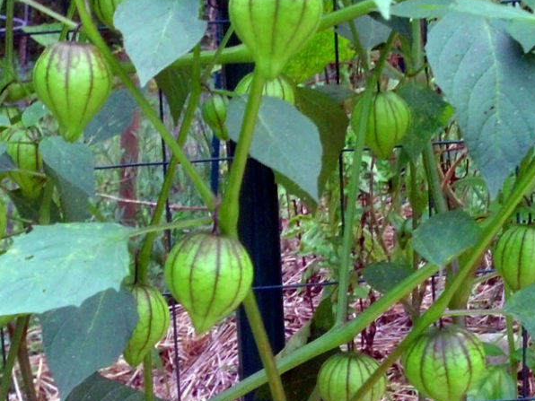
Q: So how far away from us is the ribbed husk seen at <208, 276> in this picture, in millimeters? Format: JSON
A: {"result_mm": 684}
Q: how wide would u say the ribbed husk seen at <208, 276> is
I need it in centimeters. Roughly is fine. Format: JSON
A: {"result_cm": 4}
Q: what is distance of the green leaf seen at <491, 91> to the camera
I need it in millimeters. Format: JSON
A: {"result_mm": 720}
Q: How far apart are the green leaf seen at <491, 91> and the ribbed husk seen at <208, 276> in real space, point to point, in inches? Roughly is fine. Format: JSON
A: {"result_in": 7}
